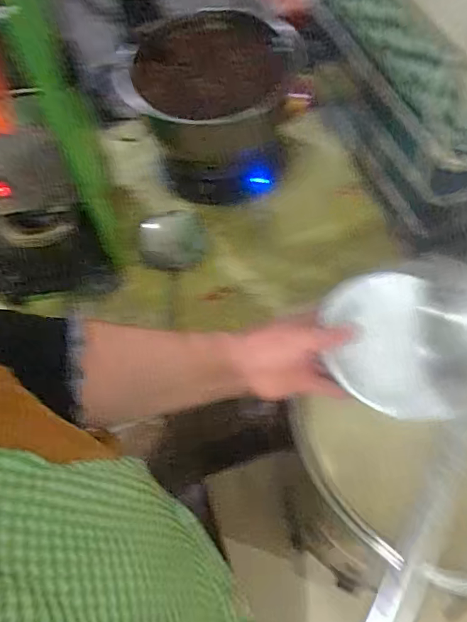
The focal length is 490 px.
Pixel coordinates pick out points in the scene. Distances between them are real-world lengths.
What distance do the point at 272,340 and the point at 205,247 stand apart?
0.406 metres

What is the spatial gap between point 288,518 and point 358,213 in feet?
1.865

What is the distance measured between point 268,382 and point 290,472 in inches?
20.44

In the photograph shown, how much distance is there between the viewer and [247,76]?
0.965 metres

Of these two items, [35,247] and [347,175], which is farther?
[347,175]

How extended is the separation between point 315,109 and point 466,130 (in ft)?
1.506

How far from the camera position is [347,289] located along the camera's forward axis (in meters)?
0.528

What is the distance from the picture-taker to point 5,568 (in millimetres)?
206

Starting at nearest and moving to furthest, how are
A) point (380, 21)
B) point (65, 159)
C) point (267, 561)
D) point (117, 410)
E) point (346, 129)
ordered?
point (117, 410) < point (65, 159) < point (380, 21) < point (267, 561) < point (346, 129)

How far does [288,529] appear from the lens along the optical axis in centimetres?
87.7

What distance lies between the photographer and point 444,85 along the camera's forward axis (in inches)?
23.52

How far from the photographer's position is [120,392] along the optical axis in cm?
44.7

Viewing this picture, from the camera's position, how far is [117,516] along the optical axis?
273 mm

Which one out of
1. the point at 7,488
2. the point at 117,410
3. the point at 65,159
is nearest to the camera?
the point at 7,488

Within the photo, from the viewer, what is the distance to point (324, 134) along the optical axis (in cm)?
98.2

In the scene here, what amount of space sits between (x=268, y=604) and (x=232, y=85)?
3.135 ft

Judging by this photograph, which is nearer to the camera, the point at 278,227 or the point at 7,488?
the point at 7,488

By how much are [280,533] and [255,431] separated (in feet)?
0.647

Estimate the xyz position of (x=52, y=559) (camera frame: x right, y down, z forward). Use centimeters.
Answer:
(-8.4, 11.5, 22.5)

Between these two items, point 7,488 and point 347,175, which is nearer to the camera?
point 7,488

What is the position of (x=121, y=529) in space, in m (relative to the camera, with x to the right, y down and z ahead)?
(-0.062, 0.121, 0.269)

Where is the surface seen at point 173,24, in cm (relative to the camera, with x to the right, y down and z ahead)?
(-10.7, -51.0, 89.3)

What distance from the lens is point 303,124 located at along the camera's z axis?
3.263ft
